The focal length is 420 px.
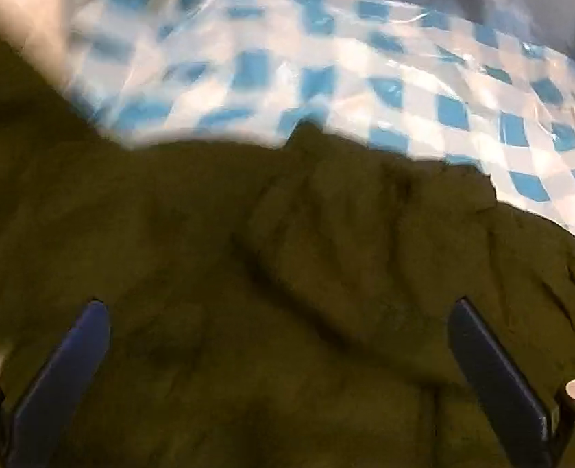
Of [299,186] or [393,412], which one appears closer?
[393,412]

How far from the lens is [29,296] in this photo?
17.1cm

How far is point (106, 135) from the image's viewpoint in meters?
0.240

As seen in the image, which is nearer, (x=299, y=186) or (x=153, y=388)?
(x=153, y=388)

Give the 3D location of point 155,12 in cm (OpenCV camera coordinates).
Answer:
(-16.0, -26.3, 44.3)

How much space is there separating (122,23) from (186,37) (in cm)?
8.2

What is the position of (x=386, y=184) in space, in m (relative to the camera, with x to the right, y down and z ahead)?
(0.094, -0.045, 0.389)

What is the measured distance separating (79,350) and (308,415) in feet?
0.499

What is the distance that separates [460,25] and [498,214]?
415 mm

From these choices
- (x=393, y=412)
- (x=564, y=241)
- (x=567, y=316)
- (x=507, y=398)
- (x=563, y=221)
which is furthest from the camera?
(x=563, y=221)

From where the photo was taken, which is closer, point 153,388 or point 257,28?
point 153,388

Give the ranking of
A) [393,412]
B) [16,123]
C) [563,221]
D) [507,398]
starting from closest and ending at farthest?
[507,398], [16,123], [393,412], [563,221]

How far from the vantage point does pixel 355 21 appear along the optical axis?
0.558m

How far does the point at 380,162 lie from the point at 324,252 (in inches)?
5.52

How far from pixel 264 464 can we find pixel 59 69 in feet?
1.119

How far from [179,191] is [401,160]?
246mm

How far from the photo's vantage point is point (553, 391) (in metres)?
0.068

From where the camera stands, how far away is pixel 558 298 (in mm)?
305

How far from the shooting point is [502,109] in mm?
571

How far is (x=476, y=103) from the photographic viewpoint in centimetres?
56.7

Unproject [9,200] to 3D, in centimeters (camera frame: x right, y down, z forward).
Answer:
(-14.1, -1.3, 18.2)

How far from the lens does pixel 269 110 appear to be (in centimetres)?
46.6

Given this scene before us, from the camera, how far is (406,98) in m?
0.537
